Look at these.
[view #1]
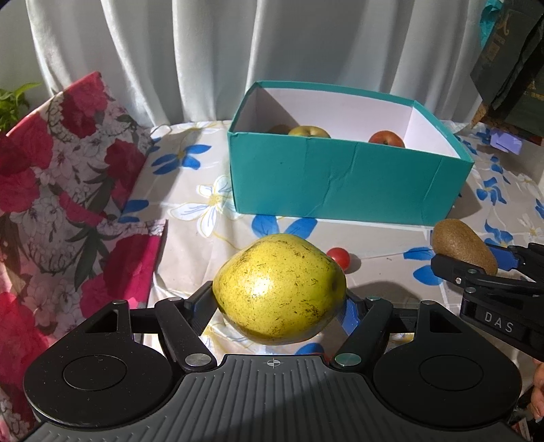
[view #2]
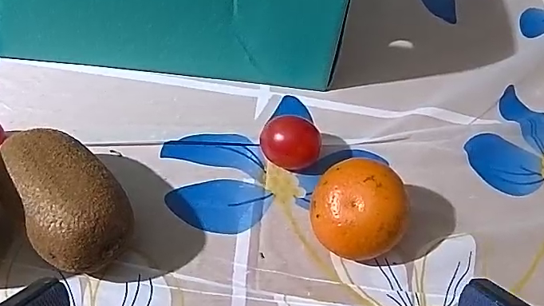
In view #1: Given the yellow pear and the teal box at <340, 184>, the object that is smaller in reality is the yellow pear.
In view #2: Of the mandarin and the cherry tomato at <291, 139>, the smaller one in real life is the cherry tomato.
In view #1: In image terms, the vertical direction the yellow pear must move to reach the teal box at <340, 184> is up.
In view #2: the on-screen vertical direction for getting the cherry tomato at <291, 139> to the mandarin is down
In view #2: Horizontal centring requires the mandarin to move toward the left.
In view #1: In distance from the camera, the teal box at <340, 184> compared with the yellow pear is farther.
